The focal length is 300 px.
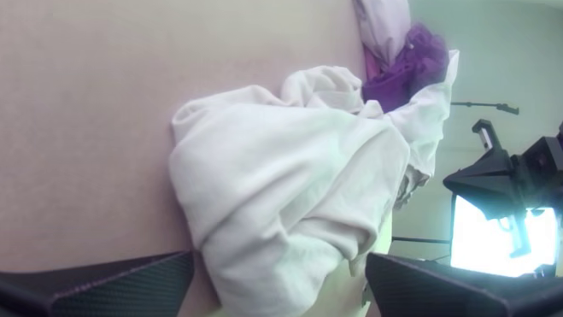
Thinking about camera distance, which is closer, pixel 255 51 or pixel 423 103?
pixel 255 51

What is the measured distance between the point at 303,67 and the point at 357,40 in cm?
23.2

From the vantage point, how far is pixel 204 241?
0.119 m

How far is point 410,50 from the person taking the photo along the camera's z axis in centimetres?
44.0

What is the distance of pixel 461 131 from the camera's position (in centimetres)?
164.8

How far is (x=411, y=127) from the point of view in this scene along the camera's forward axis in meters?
0.379

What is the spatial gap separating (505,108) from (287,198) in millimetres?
1720

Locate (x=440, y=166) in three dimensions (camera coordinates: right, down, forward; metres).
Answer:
(1.055, 0.032, 1.759)

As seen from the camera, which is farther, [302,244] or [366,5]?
[366,5]

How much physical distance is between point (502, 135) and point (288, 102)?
195.8 cm

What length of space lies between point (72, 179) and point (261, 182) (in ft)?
0.245

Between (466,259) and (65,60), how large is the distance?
139.0cm

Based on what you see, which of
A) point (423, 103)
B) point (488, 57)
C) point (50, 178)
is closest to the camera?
point (50, 178)

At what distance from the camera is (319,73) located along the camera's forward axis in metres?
0.230

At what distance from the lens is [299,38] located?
250 millimetres

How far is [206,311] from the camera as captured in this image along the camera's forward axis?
148mm

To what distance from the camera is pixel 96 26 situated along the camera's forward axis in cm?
9.3

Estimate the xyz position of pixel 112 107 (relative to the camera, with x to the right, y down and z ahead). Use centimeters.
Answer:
(-6.7, -2.2, 10.3)

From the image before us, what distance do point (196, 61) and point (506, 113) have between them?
6.611ft

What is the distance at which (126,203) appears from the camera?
10.9cm

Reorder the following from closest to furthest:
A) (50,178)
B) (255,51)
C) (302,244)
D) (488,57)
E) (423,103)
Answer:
(50,178), (302,244), (255,51), (423,103), (488,57)

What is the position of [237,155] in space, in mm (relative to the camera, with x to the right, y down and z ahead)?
(-18, -1, 118)
